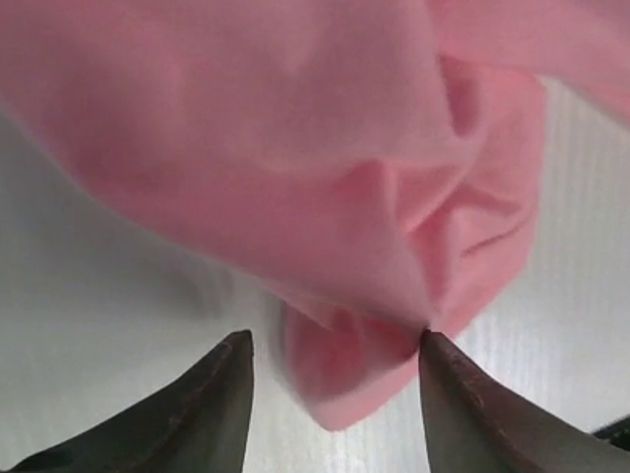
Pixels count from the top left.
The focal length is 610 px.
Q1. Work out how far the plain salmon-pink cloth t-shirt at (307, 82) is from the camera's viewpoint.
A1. 4.6in

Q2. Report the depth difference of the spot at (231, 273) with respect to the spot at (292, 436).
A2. -1.1in

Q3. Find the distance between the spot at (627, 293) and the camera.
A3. 8.4in

